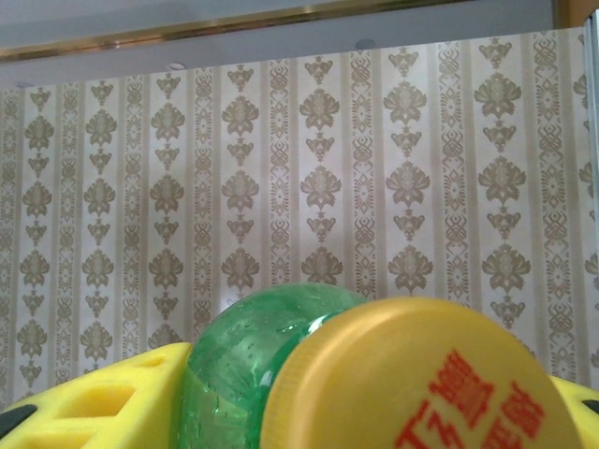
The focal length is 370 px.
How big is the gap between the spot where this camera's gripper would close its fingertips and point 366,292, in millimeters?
513

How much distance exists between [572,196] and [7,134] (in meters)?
1.038

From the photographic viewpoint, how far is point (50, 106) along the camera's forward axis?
2.375 ft

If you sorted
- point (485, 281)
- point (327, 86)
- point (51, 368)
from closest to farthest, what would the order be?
point (485, 281) → point (327, 86) → point (51, 368)

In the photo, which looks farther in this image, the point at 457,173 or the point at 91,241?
the point at 91,241

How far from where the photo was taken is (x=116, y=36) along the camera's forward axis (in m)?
2.507

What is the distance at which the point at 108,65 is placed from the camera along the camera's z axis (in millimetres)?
2523

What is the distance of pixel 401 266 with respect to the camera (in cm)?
58.3

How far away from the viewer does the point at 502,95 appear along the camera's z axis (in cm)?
57.0

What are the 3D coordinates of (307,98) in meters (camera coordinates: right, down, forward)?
(0.009, -0.216, 0.628)

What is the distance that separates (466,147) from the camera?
22.63 inches

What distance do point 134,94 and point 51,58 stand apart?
8.495 ft

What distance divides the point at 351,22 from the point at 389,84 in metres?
1.969

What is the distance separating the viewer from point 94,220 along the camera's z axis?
0.691 m

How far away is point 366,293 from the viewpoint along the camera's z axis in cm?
59.0

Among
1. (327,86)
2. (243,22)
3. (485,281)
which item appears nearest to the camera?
(485,281)

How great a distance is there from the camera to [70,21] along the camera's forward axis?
8.080 ft

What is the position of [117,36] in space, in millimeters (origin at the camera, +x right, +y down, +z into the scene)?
(-1281, -1306, 2506)

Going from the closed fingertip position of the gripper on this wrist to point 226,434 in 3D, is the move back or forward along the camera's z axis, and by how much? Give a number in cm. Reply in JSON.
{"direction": "back", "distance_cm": 3.1}

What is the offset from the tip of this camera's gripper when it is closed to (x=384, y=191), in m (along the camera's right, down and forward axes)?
(0.132, -0.089, 0.502)

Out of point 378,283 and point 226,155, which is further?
point 226,155

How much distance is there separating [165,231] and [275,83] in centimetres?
33.0

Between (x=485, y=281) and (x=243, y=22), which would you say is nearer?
(x=485, y=281)

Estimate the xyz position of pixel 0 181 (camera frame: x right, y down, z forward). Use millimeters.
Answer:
(-614, -86, 735)

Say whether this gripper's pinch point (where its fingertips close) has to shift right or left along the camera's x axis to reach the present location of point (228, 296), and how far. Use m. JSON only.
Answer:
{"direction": "left", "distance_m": 0.128}

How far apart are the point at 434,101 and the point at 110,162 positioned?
593 millimetres

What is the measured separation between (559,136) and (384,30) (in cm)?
199.8
